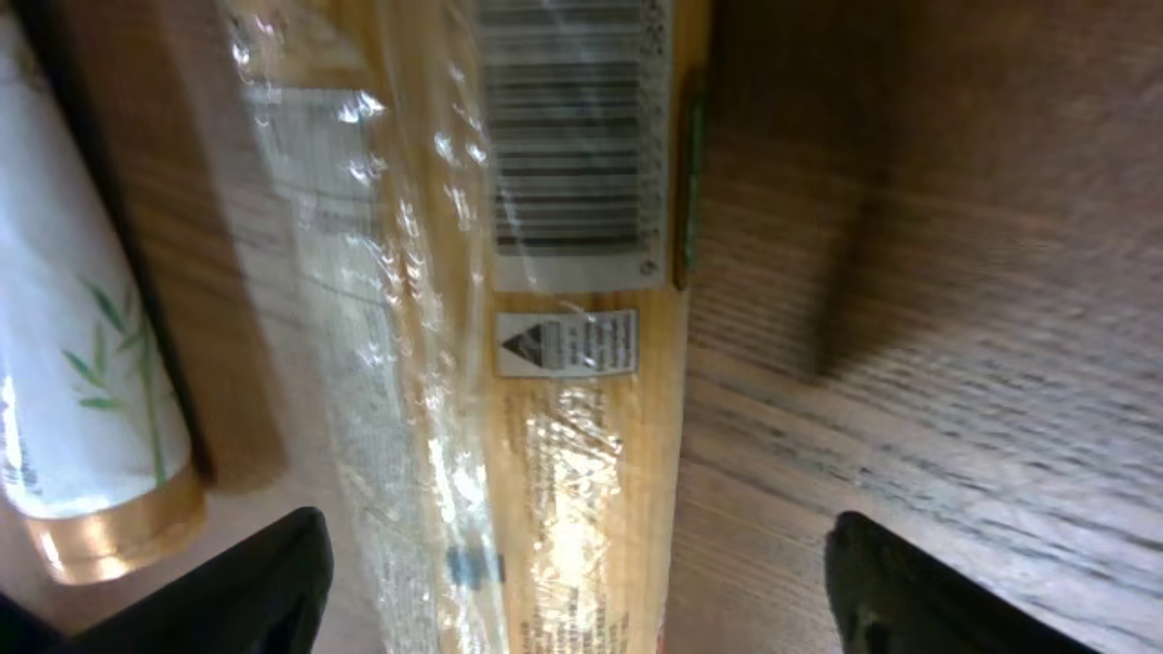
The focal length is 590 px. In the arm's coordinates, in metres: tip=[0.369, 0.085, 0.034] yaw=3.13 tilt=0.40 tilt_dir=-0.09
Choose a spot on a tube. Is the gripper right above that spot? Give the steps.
Tube: at (82, 400)
Going straight down, the gripper lands at: (595, 507)
Gap right in the picture ≈ -0.160 m
Gap up in the picture ≈ -0.018 m (measured in the arm's xy plane; from this camera angle, the point appears above the landing spot)
Picture right, in the arm's axes = (cos(yaw), sin(yaw)) = (cos(3.13), sin(3.13)) = (-1.000, 0.012)
Picture up, in the arm's axes = (-sin(yaw), cos(yaw)) = (-0.012, -1.000)
Move = gap right × picture right + gap up × picture up = -0.160 × (-1.000, 0.012) + (-0.018) × (-0.012, -1.000) = (0.160, 0.016) m
New position = tip + move = (0.369, 0.085) + (0.160, 0.016) = (0.529, 0.101) m
Length of the move = √(0.160² + 0.016²) = 0.161 m
Lined up (within 0.02 m)? 0.161 ≥ 0.02, so no
